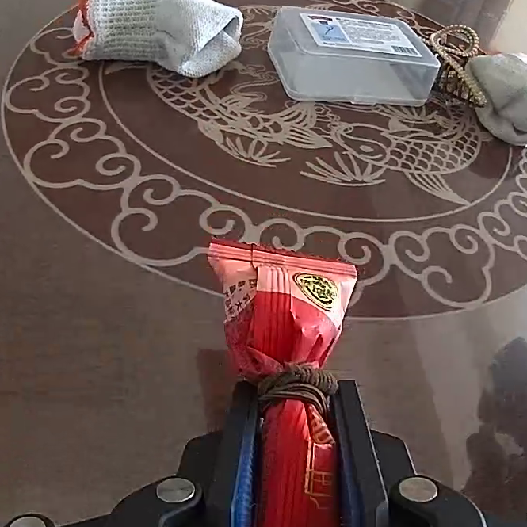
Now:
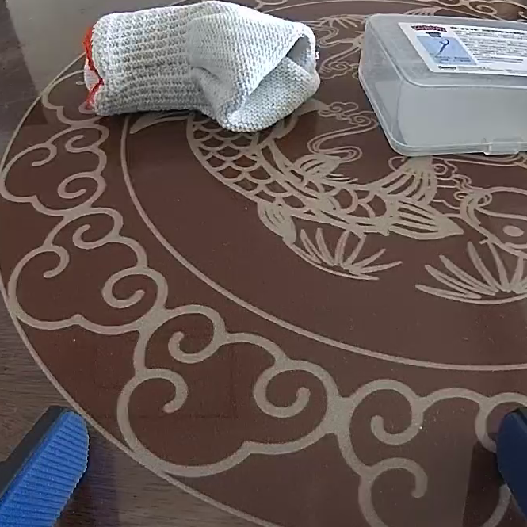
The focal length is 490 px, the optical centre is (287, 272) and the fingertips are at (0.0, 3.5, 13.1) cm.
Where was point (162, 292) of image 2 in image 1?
[137, 167]
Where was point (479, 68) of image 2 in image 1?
[351, 46]
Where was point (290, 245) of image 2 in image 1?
[219, 145]
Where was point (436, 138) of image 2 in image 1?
[318, 90]
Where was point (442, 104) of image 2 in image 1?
[324, 68]
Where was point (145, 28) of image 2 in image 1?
[126, 0]
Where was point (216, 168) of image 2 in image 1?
[169, 99]
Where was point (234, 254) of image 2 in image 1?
[183, 148]
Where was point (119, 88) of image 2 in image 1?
[103, 40]
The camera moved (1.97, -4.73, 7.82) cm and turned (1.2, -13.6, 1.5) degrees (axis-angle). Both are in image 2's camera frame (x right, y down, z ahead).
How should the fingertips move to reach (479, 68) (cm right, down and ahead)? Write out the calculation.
In image 1: (351, 46)
Lens distortion: too large to triangulate
Depth ~ 15.6 cm
Right of the camera ~ 6.9 cm
Down from the camera ~ -7.4 cm
Offset = (right, down, depth) - fingertips = (6.9, -7.4, 15.6) - (0.0, 3.5, 13.1) = (6.9, -10.9, 2.5) cm
Between the fingers? no
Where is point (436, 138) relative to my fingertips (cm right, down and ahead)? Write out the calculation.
In image 1: (318, 90)
Lens distortion: too large to triangulate
Depth ~ 16.5 cm
Right of the camera ~ 5.3 cm
Down from the camera ~ -4.8 cm
Offset = (right, down, depth) - fingertips = (5.3, -4.8, 16.5) - (0.0, 3.5, 13.1) = (5.3, -8.3, 3.4) cm
Between the fingers? no
